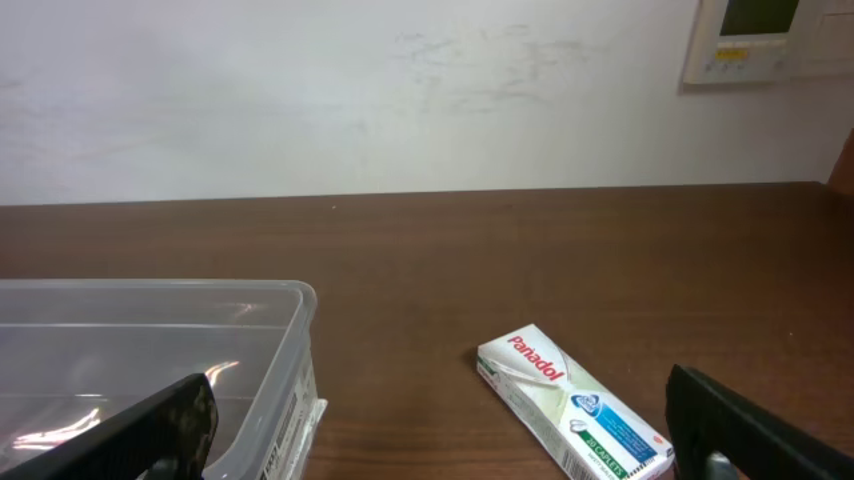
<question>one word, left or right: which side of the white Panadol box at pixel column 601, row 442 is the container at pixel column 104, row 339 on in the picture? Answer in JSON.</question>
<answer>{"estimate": "left"}</answer>
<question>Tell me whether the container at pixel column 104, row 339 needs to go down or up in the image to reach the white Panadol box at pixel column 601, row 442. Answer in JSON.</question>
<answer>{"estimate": "down"}</answer>
